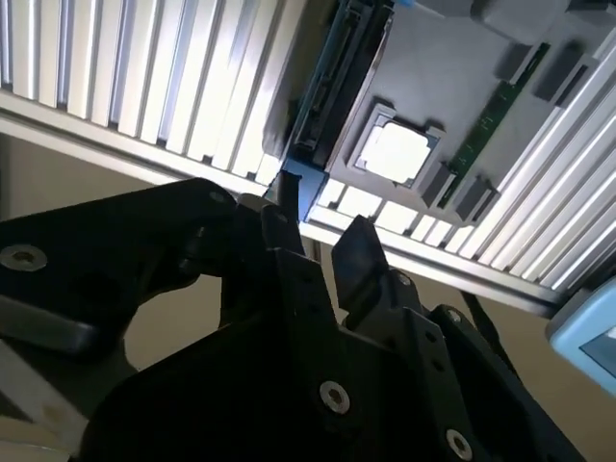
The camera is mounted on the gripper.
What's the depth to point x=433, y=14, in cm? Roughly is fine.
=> It's about 26 cm away.
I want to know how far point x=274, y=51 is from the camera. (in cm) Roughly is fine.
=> It's about 28 cm away.
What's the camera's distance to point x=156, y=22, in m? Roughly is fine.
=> About 0.28 m from the camera.
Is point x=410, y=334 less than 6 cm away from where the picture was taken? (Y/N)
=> N
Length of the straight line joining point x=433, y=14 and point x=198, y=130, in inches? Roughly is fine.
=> About 8 in.
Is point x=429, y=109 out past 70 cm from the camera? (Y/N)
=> N
